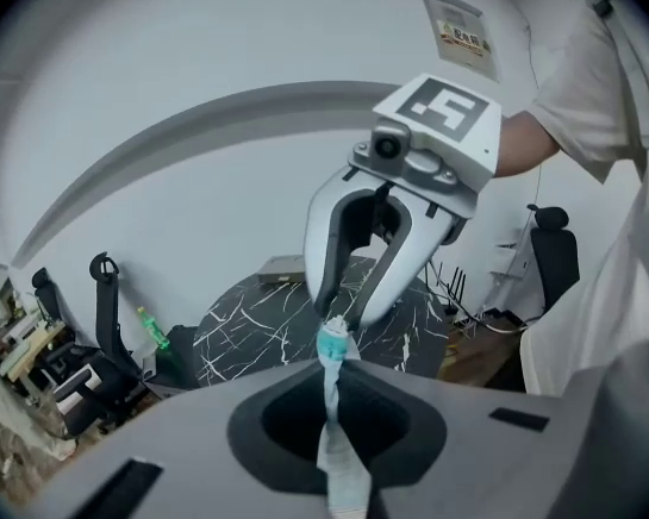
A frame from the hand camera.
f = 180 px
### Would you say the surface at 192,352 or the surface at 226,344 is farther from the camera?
Checking the surface at 192,352 against the surface at 226,344, the farther from the camera turns out to be the surface at 192,352.

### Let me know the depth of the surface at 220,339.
The photo places the surface at 220,339 at a depth of 44.4 cm.

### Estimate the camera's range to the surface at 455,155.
The z-distance from the camera to the surface at 455,155 is 9.2 cm.

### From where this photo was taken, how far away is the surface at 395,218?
The photo places the surface at 395,218 at a depth of 12.6 cm.

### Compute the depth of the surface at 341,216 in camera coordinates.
The z-distance from the camera to the surface at 341,216 is 12.2 cm.

